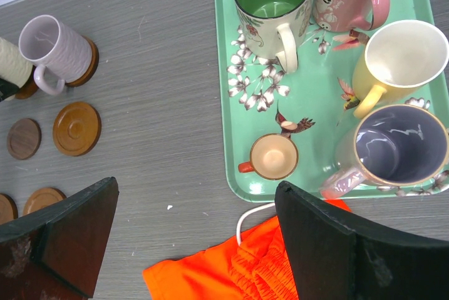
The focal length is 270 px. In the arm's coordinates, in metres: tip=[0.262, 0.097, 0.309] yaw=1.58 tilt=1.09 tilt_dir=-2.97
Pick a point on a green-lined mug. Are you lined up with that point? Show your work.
Green-lined mug: at (274, 17)
Spot straight below the gripper: (252, 198)
Offset right in the image ≈ 0.049 m
Offset up in the image ≈ 0.222 m
Image right, in the arm's axes = (cos(yaw), sin(yaw)) = (cos(1.58), sin(1.58)) = (-0.009, 1.000)
Image up, in the arm's axes = (-sin(yaw), cos(yaw)) = (-1.000, -0.009)
Move = offset right × image right + offset up × image up = 0.049 × (-0.009, 1.000) + 0.222 × (-1.000, -0.009) = (-0.222, 0.047) m
Goal = tip + move = (0.262, 0.097) + (-0.222, 0.047) = (0.040, 0.144) m
Distance to move = √((-0.222)² + 0.047²) = 0.227 m
Lined up (within 0.02 m)? 0.227 ≥ 0.02, so no
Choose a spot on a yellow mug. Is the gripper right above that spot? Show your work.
Yellow mug: at (403, 59)
Spot straight below the gripper: (252, 198)
Offset right in the image ≈ 0.205 m
Offset up in the image ≈ 0.171 m
Image right, in the arm's axes = (cos(yaw), sin(yaw)) = (cos(1.58), sin(1.58)) = (-0.009, 1.000)
Image up, in the arm's axes = (-sin(yaw), cos(yaw)) = (-1.000, -0.009)
Move = offset right × image right + offset up × image up = 0.205 × (-0.009, 1.000) + 0.171 × (-1.000, -0.009) = (-0.173, 0.203) m
Goal = tip + move = (0.262, 0.097) + (-0.173, 0.203) = (0.089, 0.300) m
Distance to move = √((-0.173)² + 0.203²) = 0.267 m
Lined up (within 0.02 m)? 0.267 ≥ 0.02, so no
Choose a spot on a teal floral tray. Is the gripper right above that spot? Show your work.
Teal floral tray: at (307, 94)
Spot straight below the gripper: (252, 198)
Offset right in the image ≈ 0.091 m
Offset up in the image ≈ 0.159 m
Image right, in the arm's axes = (cos(yaw), sin(yaw)) = (cos(1.58), sin(1.58)) = (-0.009, 1.000)
Image up, in the arm's axes = (-sin(yaw), cos(yaw)) = (-1.000, -0.009)
Move = offset right × image right + offset up × image up = 0.091 × (-0.009, 1.000) + 0.159 × (-1.000, -0.009) = (-0.160, 0.090) m
Goal = tip + move = (0.262, 0.097) + (-0.160, 0.090) = (0.102, 0.187) m
Distance to move = √((-0.160)² + 0.090²) = 0.184 m
Lined up (within 0.02 m)? 0.184 ≥ 0.02, so no
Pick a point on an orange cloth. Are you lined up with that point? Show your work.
Orange cloth: at (230, 272)
Spot straight below the gripper: (252, 198)
Offset right in the image ≈ -0.033 m
Offset up in the image ≈ -0.104 m
Image right, in the arm's axes = (cos(yaw), sin(yaw)) = (cos(1.58), sin(1.58)) = (-0.009, 1.000)
Image up, in the arm's axes = (-sin(yaw), cos(yaw)) = (-1.000, -0.009)
Move = offset right × image right + offset up × image up = -0.033 × (-0.009, 1.000) + (-0.104) × (-1.000, -0.009) = (0.104, -0.032) m
Goal = tip + move = (0.262, 0.097) + (0.104, -0.032) = (0.366, 0.065) m
Distance to move = √(0.104² + (-0.032)²) = 0.109 m
Lined up (within 0.02 m)? 0.109 ≥ 0.02, so no
